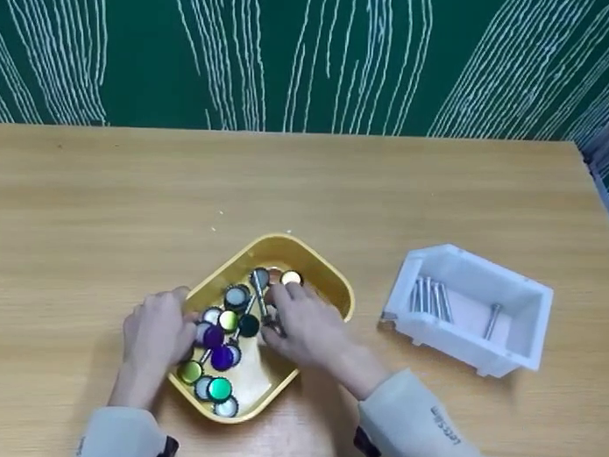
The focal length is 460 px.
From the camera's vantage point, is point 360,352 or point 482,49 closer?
point 360,352

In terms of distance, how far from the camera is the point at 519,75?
77.0cm

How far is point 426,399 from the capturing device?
429 millimetres

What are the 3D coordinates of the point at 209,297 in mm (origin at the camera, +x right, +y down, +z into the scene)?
(-128, 92, 607)

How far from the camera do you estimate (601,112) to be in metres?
0.85

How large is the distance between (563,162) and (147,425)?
0.80 m

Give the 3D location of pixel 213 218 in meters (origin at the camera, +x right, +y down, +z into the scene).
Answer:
(-0.141, -0.015, 0.705)

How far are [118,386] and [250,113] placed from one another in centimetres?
49.9

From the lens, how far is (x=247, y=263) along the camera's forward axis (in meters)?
0.63

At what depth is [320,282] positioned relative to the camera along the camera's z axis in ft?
2.06

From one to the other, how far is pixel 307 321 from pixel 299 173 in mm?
328

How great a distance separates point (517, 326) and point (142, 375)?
507 millimetres

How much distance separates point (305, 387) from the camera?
0.57m

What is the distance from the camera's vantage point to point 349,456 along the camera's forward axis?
0.54 meters

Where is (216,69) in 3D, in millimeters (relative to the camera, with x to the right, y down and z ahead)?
(-135, -240, 708)

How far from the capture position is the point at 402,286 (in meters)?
0.64

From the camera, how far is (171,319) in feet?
1.66

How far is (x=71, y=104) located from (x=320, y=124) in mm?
417

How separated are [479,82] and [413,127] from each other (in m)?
0.13
